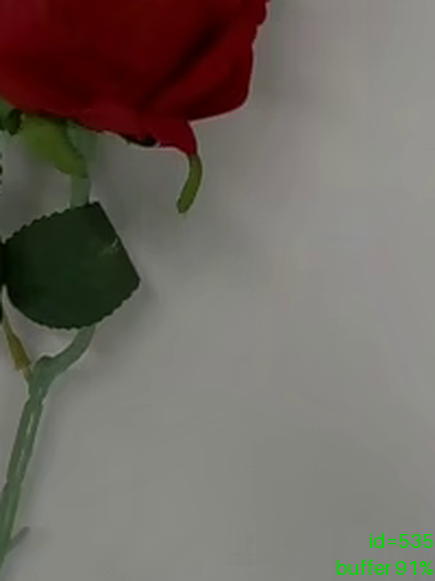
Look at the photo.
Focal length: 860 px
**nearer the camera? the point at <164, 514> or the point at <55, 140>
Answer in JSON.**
{"value": "point at <55, 140>"}

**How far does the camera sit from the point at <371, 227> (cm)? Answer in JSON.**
{"value_cm": 23}

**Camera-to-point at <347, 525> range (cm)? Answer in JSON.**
{"value_cm": 25}

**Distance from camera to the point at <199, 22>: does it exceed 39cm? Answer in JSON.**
{"value": false}

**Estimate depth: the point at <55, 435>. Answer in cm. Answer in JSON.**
{"value_cm": 26}

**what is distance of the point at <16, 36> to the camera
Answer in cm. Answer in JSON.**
{"value_cm": 17}

